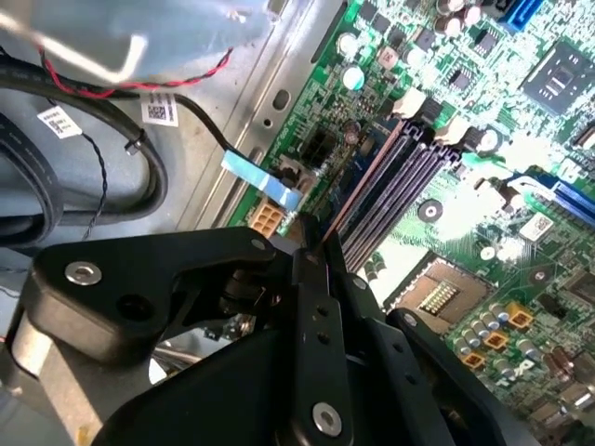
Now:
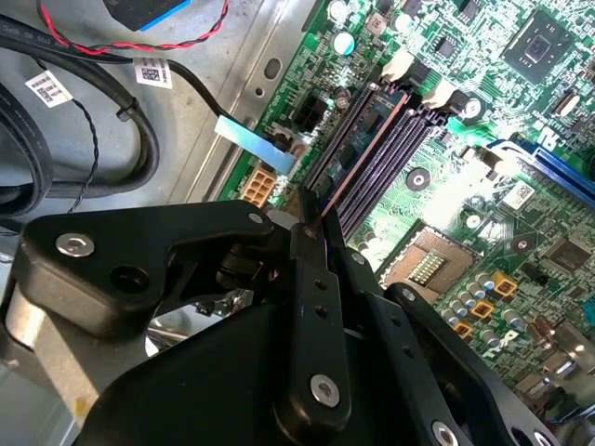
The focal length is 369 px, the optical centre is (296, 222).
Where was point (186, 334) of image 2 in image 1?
[195, 355]
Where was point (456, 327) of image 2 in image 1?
[468, 357]
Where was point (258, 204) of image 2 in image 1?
[265, 235]
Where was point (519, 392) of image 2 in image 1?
[534, 421]
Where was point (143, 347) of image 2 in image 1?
on the gripper
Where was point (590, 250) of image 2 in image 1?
out of view
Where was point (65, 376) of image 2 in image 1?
on the gripper
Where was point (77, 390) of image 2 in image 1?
on the gripper
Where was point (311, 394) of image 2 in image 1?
on the gripper
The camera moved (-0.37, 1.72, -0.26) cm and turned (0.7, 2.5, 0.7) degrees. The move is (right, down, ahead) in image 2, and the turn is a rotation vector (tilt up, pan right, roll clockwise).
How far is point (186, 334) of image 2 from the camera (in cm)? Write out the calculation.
Match in image 1: (195, 355)
Lens distortion: small
Corrected for the turn = (195, 355) rotated by (-0.7, -2.5, -0.7) degrees = (179, 363)
Parallax in y = 363 - 334 = 29 px
Pixels from centre = 363 - 222 = 141 px
Depth = (focal length * move down - pixels from centre * move ahead) / parallax = (369 * 1.72 - 141 * (-0.26)) / 29 = (634.68 - (-36.66)) / 29 = 671.34 / 29 = 23.1 cm
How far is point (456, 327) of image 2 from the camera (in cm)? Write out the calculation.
Match in image 1: (468, 357)
Lens distortion: small
Corrected for the turn = (468, 357) rotated by (-0.7, -2.5, -0.7) degrees = (451, 358)
Parallax in y = 358 - 327 = 31 px
Pixels from centre = 358 - 222 = 136 px
Depth = (focal length * move down - pixels from centre * move ahead) / parallax = (369 * 1.72 - 136 * (-0.26)) / 31 = (634.68 - (-35.36)) / 31 = 670.04 / 31 = 21.6 cm
